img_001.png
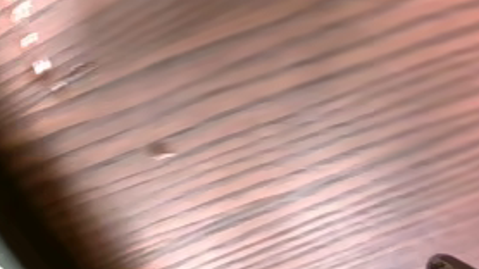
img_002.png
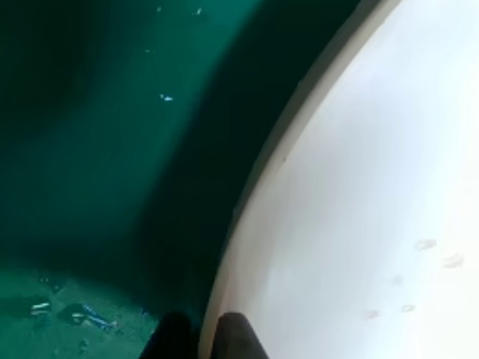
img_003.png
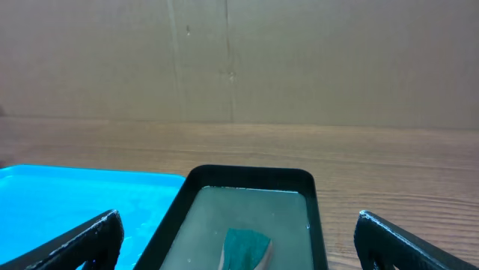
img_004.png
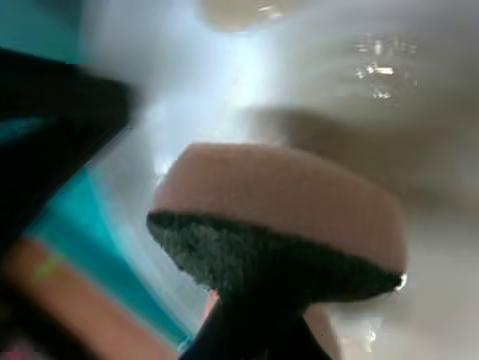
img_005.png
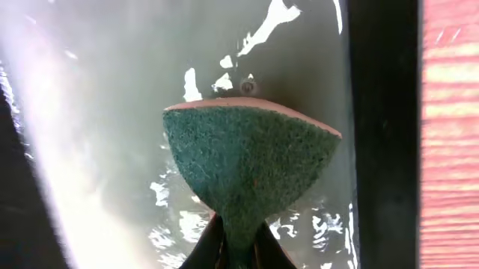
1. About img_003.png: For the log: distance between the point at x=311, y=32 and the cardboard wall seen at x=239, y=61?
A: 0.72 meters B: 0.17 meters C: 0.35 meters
B
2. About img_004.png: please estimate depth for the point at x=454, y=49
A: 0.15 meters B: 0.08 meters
B
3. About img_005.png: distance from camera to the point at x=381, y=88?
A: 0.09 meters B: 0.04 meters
A
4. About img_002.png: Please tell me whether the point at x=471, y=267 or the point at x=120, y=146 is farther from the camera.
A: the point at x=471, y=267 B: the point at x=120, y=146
A
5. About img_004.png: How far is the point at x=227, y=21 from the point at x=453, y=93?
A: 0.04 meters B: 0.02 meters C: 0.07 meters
C
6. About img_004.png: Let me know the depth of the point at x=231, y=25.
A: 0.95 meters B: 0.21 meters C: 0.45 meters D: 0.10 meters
D
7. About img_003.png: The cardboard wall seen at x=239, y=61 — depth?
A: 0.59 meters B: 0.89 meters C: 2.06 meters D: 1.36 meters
A
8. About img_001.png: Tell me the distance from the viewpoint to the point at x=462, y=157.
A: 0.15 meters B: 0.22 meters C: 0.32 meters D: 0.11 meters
B
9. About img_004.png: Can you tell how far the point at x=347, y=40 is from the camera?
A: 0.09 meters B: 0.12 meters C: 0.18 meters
A
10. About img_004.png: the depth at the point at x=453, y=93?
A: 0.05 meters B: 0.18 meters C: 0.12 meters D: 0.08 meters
D
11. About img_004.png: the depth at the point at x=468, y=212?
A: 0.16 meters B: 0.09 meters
B
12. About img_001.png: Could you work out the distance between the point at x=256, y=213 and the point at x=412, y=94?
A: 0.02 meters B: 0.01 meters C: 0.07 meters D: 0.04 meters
C
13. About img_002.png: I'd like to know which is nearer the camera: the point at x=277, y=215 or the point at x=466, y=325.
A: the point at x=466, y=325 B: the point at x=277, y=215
B
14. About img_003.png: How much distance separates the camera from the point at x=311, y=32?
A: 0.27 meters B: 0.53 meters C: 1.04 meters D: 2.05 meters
B
